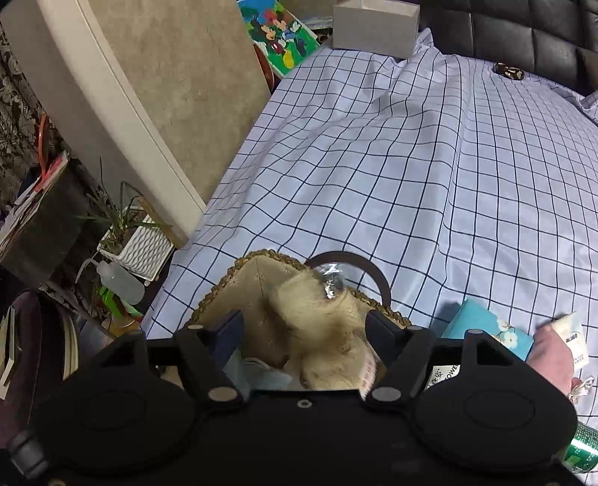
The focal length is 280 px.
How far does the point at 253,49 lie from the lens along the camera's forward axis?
52.5 cm

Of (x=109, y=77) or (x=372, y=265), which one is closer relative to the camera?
(x=372, y=265)

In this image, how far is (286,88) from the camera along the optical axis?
59.7cm

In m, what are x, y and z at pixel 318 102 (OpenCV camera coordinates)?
(0.027, -0.313, 0.559)

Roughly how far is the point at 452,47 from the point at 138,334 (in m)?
1.151

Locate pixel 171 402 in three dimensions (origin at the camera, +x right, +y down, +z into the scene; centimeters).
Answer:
(-3.0, 3.5, 4.9)

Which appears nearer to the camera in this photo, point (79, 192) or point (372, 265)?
point (372, 265)

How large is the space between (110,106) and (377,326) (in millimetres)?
434

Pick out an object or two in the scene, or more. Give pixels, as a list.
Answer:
- pink cloth (553, 359)
- green can (583, 449)
- crocheted cream doily (329, 329)
- teal tissue pack (486, 329)

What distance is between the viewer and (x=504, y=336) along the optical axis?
219mm

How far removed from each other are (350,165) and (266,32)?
19.77 inches

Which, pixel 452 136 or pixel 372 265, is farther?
pixel 452 136

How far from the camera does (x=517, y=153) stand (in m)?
0.365

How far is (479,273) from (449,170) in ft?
0.468

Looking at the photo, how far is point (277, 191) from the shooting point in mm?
397

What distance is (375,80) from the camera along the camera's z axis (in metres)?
0.515

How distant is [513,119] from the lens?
0.412 meters

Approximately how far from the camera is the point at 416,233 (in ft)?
1.023
